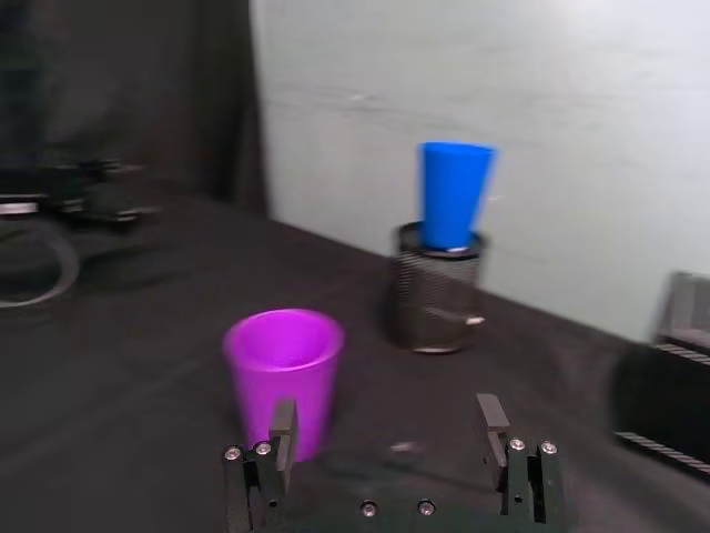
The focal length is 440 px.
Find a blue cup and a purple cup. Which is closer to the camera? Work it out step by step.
Blue cup: at (455, 167), depth: about 33.9 cm
Purple cup: at (282, 352), depth: about 29.8 cm
Compare the depths: 29.8 < 33.9
Answer: purple cup
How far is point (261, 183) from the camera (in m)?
1.06
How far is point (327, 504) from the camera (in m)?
0.25
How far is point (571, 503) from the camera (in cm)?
26.0
